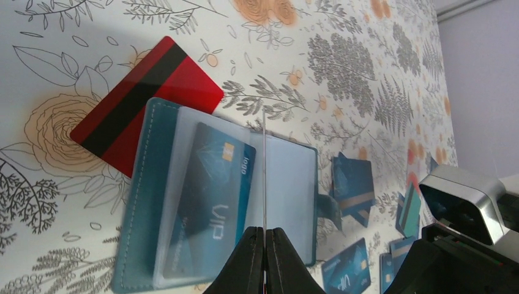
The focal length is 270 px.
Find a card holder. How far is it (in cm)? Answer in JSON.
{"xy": [132, 280], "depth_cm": 13.6}
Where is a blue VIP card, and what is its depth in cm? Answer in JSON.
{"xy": [208, 226], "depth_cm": 15.5}
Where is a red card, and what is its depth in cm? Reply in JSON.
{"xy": [166, 76], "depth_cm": 16.4}
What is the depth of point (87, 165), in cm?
13.1
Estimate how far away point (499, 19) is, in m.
0.64
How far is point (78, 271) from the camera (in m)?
0.12
